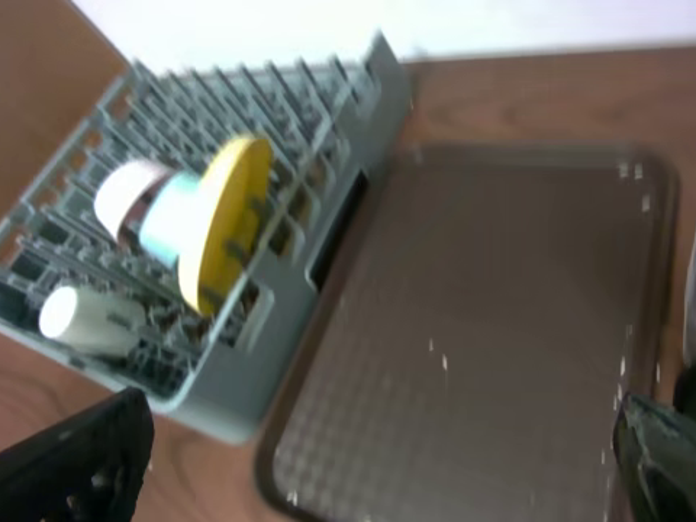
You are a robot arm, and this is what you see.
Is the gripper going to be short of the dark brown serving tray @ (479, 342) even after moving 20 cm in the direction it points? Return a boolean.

true

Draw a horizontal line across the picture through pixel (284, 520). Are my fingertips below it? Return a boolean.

False.

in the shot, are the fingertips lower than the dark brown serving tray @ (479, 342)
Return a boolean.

True.

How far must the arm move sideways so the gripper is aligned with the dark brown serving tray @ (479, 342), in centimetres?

Should be 8.7 cm to the right.

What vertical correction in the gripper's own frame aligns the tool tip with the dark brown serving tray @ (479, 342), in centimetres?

Move the gripper 16.5 cm down.

